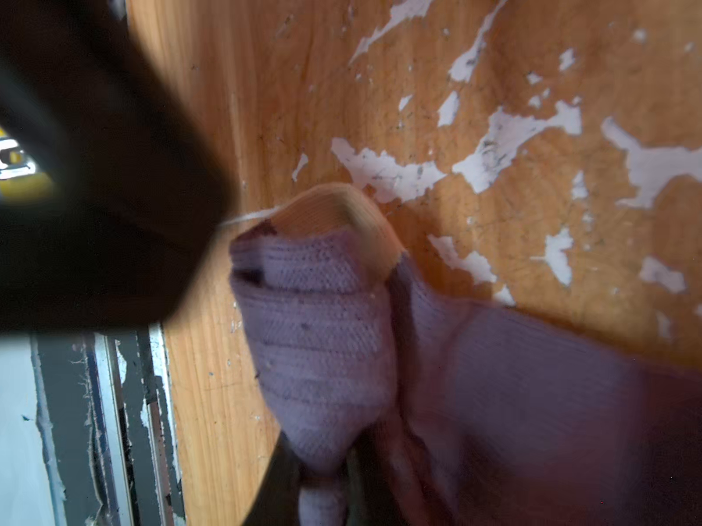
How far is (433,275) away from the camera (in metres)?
0.10

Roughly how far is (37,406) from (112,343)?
0.318 ft

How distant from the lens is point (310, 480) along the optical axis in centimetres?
7.5

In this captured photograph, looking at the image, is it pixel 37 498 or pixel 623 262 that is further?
pixel 37 498

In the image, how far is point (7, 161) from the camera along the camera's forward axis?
123 mm

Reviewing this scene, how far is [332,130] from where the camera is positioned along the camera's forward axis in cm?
10.3

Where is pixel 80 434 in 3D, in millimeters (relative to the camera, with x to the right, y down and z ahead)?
(-172, 102, 174)

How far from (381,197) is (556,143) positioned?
0.162 ft

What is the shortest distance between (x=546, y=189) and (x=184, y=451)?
18.7 cm

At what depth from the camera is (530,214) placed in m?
0.09

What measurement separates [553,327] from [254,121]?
0.388 feet

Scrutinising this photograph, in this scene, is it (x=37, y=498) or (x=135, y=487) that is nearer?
(x=135, y=487)

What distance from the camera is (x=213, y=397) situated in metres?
0.14

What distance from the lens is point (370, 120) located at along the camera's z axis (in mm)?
99

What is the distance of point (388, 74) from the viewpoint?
0.10 metres

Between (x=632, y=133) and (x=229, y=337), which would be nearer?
(x=632, y=133)

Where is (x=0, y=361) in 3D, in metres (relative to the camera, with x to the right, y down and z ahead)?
(-0.259, 0.069, 0.195)
